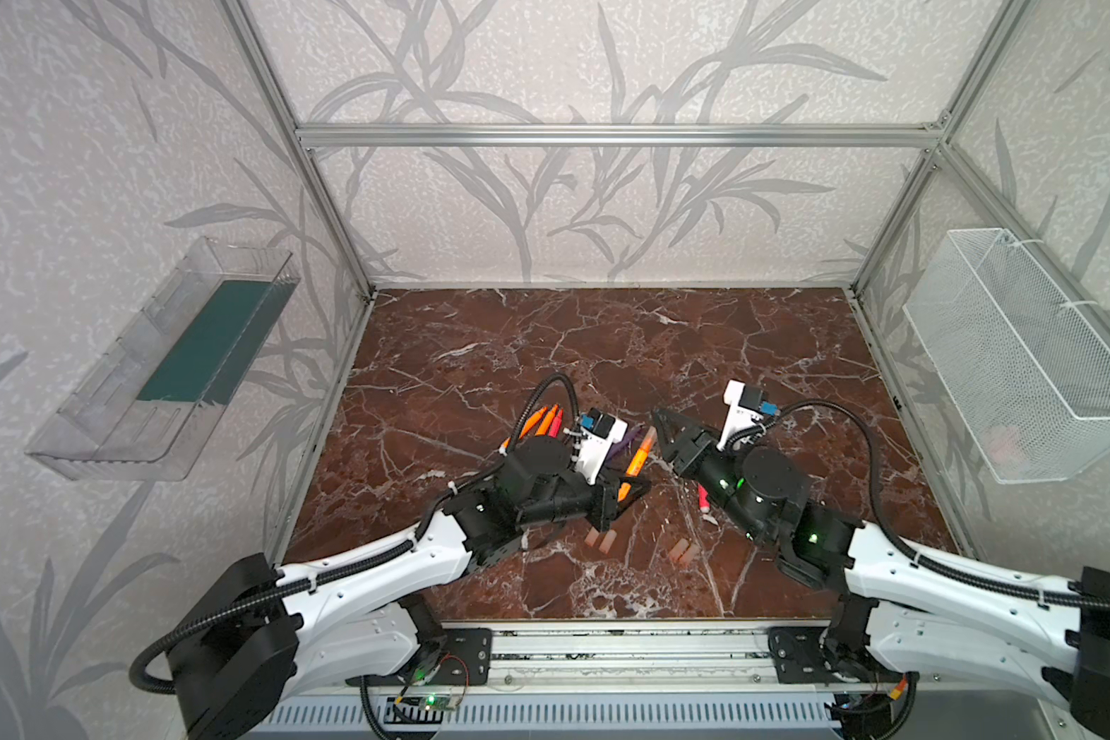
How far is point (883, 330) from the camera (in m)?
1.205
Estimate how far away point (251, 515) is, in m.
0.872
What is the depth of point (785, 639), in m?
0.764
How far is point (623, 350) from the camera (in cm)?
112.0
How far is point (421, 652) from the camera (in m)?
0.642
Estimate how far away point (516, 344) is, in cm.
113.2
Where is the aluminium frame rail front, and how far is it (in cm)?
(527, 658), 76.1 cm
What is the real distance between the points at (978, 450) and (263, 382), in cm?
114.9
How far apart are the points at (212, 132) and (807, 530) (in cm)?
99.0
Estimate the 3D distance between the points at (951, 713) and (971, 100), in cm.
95.7
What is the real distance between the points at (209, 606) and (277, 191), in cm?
75.1
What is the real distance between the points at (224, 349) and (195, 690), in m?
0.374
